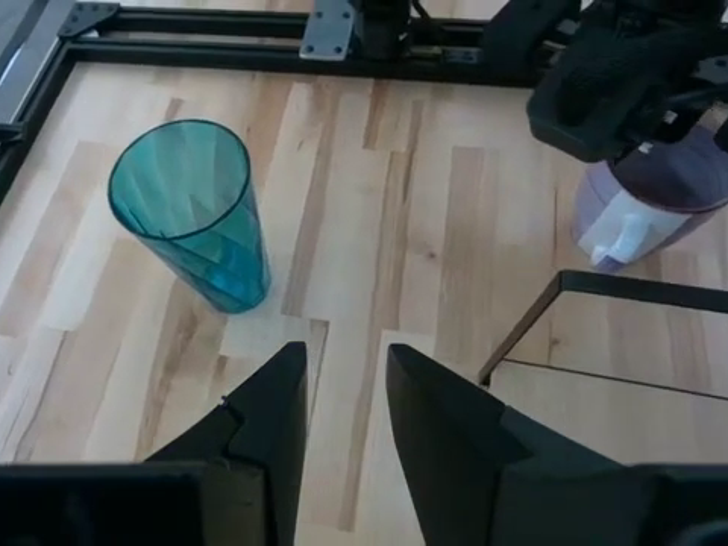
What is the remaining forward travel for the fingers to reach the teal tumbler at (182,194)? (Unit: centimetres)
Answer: About 27.5 centimetres.
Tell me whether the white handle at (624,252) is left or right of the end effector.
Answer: Right.
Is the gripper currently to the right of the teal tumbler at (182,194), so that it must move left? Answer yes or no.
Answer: yes
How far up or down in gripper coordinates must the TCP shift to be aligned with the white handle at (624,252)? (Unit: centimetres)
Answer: It's 4.5 centimetres down.
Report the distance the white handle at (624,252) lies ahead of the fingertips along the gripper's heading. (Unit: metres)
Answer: Roughly 0.232 metres ahead of the tips.
